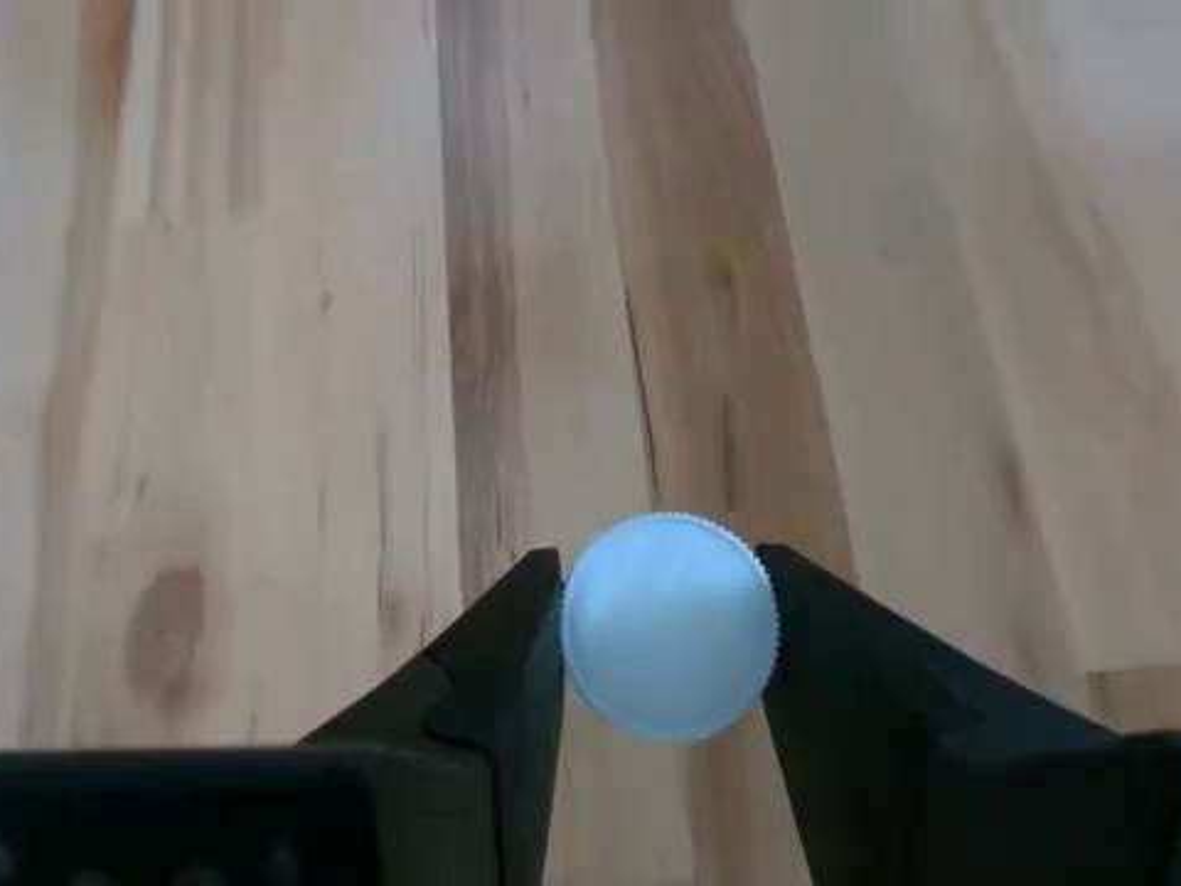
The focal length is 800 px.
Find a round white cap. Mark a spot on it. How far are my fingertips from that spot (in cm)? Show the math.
Where the fingertips would meet: pixel (666, 578), depth ≈ 10.9 cm
Round white cap: pixel (668, 599), depth ≈ 9.3 cm
Ahead = object depth - fingertip depth = 9.3 - 10.9 = -1.6 cm
Right of the fingertips ≈ -0.1 cm
Down from the fingertips ≈ 0.0 cm
Straight-line distance = √(ahead² + right² + down²) = √((-1.6)² + (-0.1)² + 0.0²) = 1.6 cm
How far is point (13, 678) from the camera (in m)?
0.172
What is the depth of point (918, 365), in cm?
19.5
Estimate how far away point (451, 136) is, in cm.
21.6
